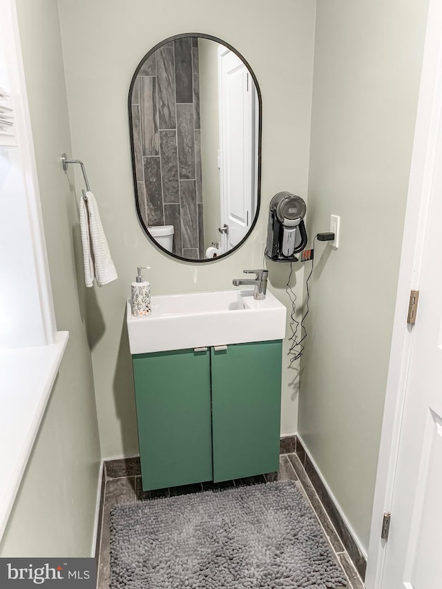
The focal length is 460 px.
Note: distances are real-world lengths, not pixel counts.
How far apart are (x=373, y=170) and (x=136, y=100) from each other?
3.17 ft

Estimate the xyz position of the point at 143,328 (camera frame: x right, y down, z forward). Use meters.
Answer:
(-0.30, 0.13, 1.78)

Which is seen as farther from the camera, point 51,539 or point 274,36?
point 274,36

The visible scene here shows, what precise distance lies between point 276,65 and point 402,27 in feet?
2.35

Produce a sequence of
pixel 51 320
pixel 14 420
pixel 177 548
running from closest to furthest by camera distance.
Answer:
1. pixel 14 420
2. pixel 51 320
3. pixel 177 548

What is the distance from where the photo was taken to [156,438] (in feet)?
6.40

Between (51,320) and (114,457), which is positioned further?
(114,457)

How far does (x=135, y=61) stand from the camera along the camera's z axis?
5.89 feet

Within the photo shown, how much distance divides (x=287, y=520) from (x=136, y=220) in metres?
1.42

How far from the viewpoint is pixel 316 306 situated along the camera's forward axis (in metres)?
2.03

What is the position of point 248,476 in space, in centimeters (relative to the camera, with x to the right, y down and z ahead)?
(13, 86, 217)

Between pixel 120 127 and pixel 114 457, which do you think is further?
pixel 114 457

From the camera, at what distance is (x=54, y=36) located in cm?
160

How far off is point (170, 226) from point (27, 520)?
1.30 meters

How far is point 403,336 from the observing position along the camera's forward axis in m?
1.36

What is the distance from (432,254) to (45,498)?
114 centimetres

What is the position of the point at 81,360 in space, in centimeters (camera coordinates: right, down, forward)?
(-54, 25, 178)

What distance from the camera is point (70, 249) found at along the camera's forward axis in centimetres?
170

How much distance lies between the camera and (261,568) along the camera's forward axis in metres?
1.72

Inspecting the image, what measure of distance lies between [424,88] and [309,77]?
86 centimetres

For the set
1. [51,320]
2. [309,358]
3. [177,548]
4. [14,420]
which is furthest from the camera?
[309,358]

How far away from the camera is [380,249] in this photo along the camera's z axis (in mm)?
1456

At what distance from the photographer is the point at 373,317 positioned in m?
1.54
